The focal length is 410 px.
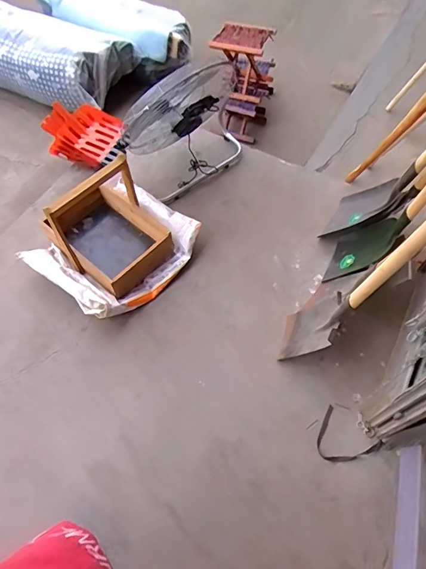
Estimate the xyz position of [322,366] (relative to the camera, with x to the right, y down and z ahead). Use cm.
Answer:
(38.5, 28.6, 145.8)

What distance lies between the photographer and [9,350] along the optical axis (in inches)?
61.14

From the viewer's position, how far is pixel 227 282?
1.651 m

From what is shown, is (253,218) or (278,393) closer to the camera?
(278,393)

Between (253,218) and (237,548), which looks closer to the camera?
(237,548)

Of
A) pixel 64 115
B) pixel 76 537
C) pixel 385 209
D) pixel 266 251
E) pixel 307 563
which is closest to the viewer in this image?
pixel 76 537

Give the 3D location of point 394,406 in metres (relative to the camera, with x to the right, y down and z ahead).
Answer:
(0.484, 0.326, 1.108)

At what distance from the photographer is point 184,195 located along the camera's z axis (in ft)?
5.975

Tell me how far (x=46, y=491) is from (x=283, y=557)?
28.93 inches

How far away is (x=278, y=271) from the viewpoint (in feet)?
5.415

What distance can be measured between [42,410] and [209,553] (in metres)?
0.712

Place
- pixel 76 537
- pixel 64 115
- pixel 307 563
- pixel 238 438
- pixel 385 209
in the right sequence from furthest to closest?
pixel 64 115 → pixel 385 209 → pixel 238 438 → pixel 307 563 → pixel 76 537

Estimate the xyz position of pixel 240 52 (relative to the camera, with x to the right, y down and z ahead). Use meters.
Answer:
(0.135, -1.122, 2.012)

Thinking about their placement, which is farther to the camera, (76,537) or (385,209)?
(385,209)

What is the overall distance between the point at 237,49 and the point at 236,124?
42.4 centimetres

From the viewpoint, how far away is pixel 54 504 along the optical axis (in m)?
1.255

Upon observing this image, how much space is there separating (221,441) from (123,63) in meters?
2.049

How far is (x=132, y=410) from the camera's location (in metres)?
1.416

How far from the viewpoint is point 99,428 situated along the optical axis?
1392 mm

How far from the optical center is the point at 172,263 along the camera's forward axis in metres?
1.625

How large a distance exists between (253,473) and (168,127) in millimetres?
1299

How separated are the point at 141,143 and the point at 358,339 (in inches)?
45.23

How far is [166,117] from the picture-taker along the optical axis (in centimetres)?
160.1
